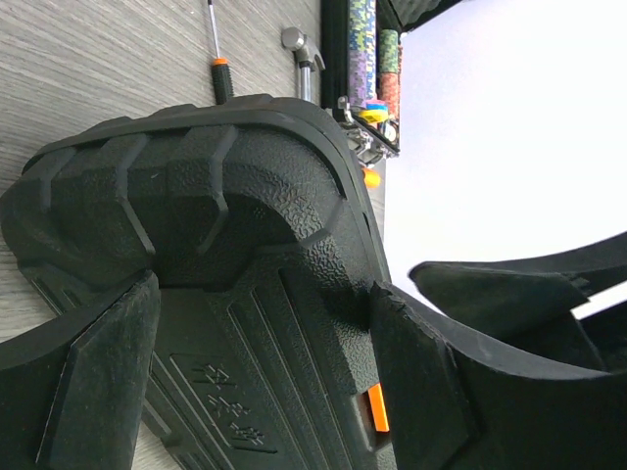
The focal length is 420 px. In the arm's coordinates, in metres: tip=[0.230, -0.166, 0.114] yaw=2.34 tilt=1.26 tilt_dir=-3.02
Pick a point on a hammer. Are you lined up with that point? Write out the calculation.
Hammer: pixel (297, 41)
Spot straight below the gripper: (263, 288)
Offset right in the image ≈ 0.243 m
Offset up in the image ≈ 0.203 m
Image right, in the arm's axes = (cos(yaw), sin(yaw)) = (cos(2.34), sin(2.34)) = (-0.696, 0.718)
Image up, in the arm's axes = (-sin(yaw), cos(yaw)) = (-0.718, -0.696)
Move = offset right × image right + offset up × image up = 0.243 × (-0.696, 0.718) + 0.203 × (-0.718, -0.696) = (-0.315, 0.033) m
Goal = tip + move = (0.230, -0.166) + (-0.315, 0.033) = (-0.085, -0.133) m
Distance to move = √((-0.315)² + 0.033²) = 0.317 m
Lined up (within 0.02 m)? 0.317 ≥ 0.02, so no
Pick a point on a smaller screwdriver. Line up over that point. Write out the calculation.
Smaller screwdriver: pixel (221, 75)
Spot straight below the gripper: (263, 288)
Offset right in the image ≈ 0.127 m (measured parallel to the ground, though from here the point appears left of the landing spot)
Offset up in the image ≈ 0.134 m
Image right, in the arm's axes = (cos(yaw), sin(yaw)) = (cos(2.34), sin(2.34)) = (-0.696, 0.718)
Image up, in the arm's axes = (-sin(yaw), cos(yaw)) = (-0.718, -0.696)
Move = offset right × image right + offset up × image up = 0.127 × (-0.696, 0.718) + 0.134 × (-0.718, -0.696) = (-0.185, -0.002) m
Goal = tip + move = (0.230, -0.166) + (-0.185, -0.002) = (0.045, -0.168) m
Distance to move = √((-0.185)² + (-0.002)²) = 0.185 m
Lined up before the move (within 0.02 m)? 0.185 ≥ 0.02, so no
